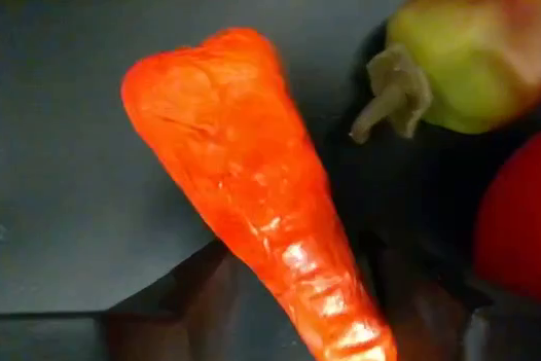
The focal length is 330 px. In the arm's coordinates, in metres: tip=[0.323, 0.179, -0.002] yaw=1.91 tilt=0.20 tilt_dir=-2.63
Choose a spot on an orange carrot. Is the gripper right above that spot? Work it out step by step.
Orange carrot: at (264, 195)
Where the gripper would land: (309, 242)
Offset right in the image ≈ -0.013 m
Offset up in the image ≈ 0.020 m
Image right, in the arm's axes = (cos(yaw), sin(yaw)) = (cos(1.91), sin(1.91)) = (-0.333, 0.943)
Image up, in the arm's axes = (-sin(yaw), cos(yaw)) = (-0.943, -0.333)
Move = offset right × image right + offset up × image up = -0.013 × (-0.333, 0.943) + 0.020 × (-0.943, -0.333) = (-0.015, -0.019) m
Goal = tip + move = (0.323, 0.179) + (-0.015, -0.019) = (0.308, 0.160) m
Length of the move = √((-0.015)² + (-0.019)²) = 0.024 m
Lined up (within 0.02 m)? 0.024 ≥ 0.02, so no
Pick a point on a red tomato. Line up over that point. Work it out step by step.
Red tomato: at (540, 206)
Where the gripper would land: (309, 242)
Offset right in the image ≈ 0.050 m
Offset up in the image ≈ 0.019 m
Image right, in the arm's axes = (cos(yaw), sin(yaw)) = (cos(1.91), sin(1.91)) = (-0.333, 0.943)
Image up, in the arm's axes = (-sin(yaw), cos(yaw)) = (-0.943, -0.333)
Move = offset right × image right + offset up × image up = 0.050 × (-0.333, 0.943) + 0.019 × (-0.943, -0.333) = (-0.035, 0.041) m
Goal = tip + move = (0.323, 0.179) + (-0.035, 0.041) = (0.288, 0.220) m
Length of the move = √((-0.035)² + 0.041²) = 0.054 m
Lined up before moving (within 0.02 m)? 0.054 ≥ 0.02, so no
